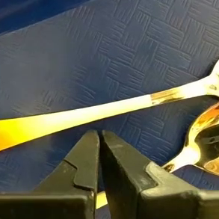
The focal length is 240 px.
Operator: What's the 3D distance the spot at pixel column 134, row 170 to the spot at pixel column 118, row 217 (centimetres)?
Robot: Close to 2.1cm.
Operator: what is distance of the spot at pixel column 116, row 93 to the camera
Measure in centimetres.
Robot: Estimated at 12.2cm.
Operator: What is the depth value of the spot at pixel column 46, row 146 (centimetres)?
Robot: Somewhere near 11.7cm.
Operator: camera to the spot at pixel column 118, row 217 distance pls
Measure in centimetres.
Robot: 8.2cm from the camera.
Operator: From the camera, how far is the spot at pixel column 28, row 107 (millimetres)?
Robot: 116mm.
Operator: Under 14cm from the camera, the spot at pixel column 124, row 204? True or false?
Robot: true
